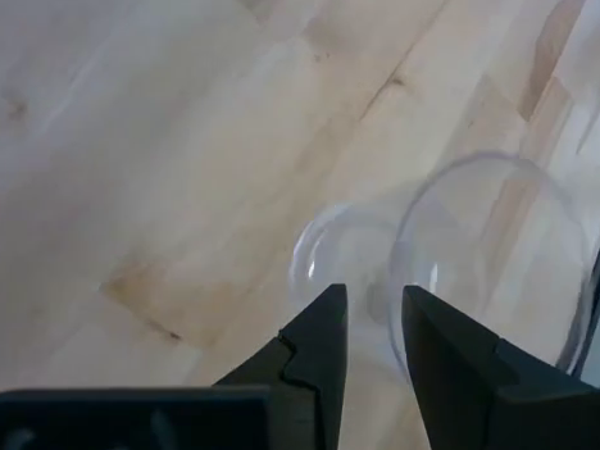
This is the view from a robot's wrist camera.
closer to camera (the surface at (251, 253) vs the surface at (45, 373)) = The surface at (45, 373).
true distance the surface at (251, 253) to the surface at (128, 139) = 3.1 inches.
distant one of the surface at (587, 139), the surface at (60, 260) = The surface at (587, 139).
the surface at (162, 92) depth estimate = 8.2 inches.
the surface at (128, 139) z-depth = 7.8 inches.
spatial distance the surface at (587, 139) to the surface at (45, 373) = 13.9 inches.
